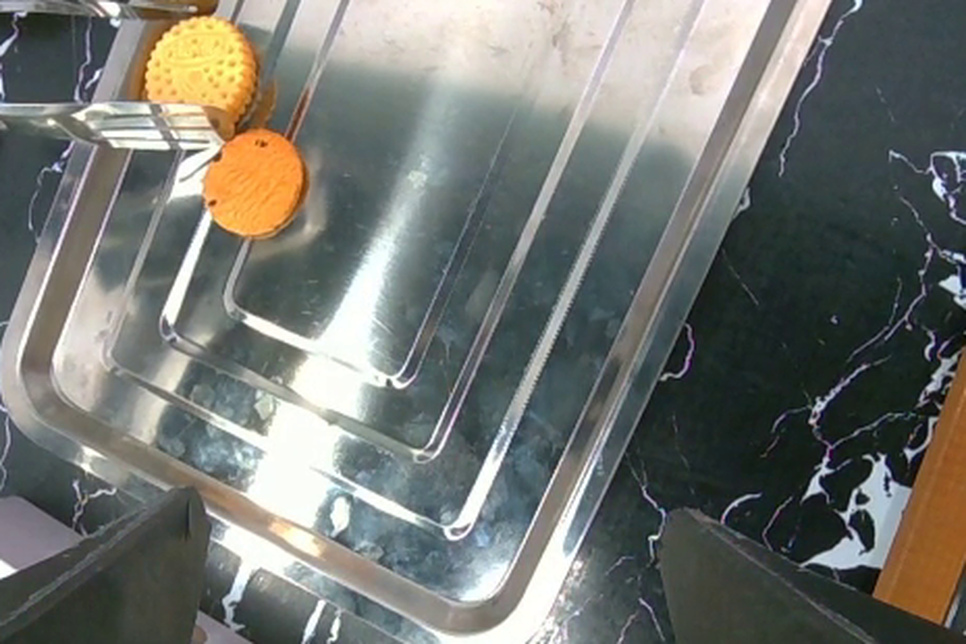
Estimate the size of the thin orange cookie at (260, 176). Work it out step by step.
True size: about 4.2 cm
Edge pixels: (229, 229), (283, 138)
Size in pixels = sqrt((283 - 229)^2 + (229 - 138)^2) = 106 px
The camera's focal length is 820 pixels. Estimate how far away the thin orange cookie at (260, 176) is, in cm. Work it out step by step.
Depth = focal length * true size / size in pixels = 820 * 4.2 / 106 = 32.5 cm
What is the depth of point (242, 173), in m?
0.327
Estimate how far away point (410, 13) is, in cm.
31.7
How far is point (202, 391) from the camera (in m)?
0.341
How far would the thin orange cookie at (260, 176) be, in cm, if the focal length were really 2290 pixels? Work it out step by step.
Depth = focal length * true size / size in pixels = 2290 * 4.2 / 106 = 90.7 cm
